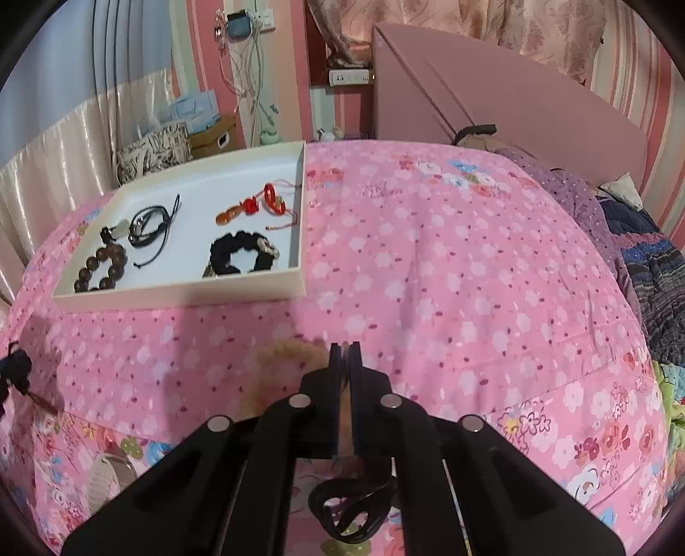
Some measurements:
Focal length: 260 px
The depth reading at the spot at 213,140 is 712 millimeters.
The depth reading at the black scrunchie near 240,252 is 235 millimeters.
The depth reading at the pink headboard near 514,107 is 714 millimeters.
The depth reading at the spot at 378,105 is 748 millimeters.
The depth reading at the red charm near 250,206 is 266 millimeters.
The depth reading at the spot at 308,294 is 205 millimeters.
